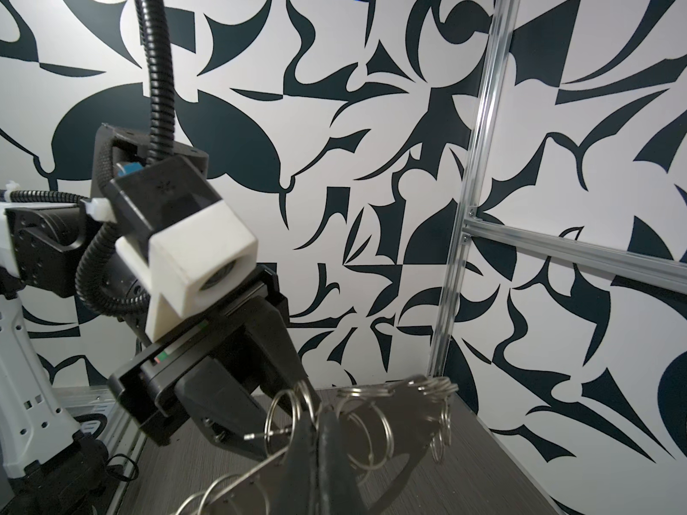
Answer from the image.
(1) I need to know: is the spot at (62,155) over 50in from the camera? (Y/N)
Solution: N
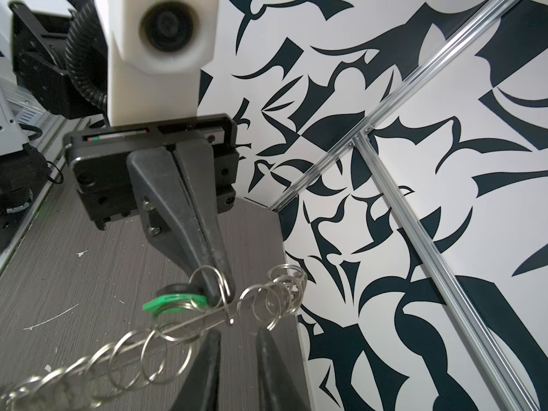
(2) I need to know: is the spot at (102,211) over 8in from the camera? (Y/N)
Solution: N
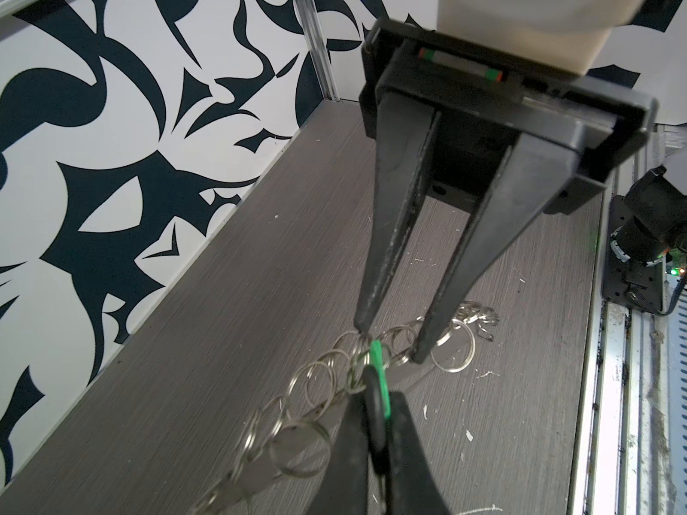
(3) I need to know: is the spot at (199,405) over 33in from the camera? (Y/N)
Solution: N
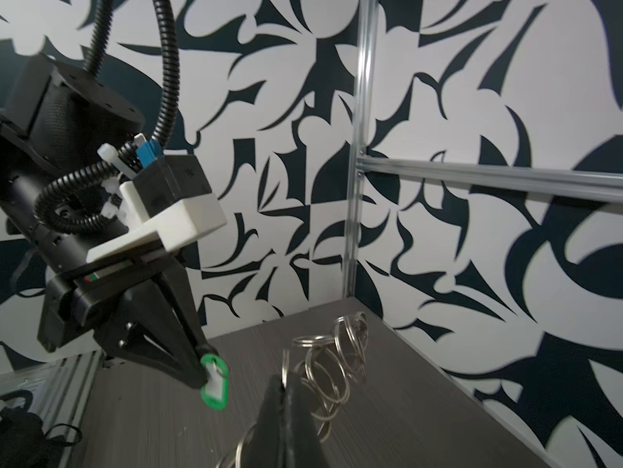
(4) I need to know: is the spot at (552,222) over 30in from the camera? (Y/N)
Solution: N
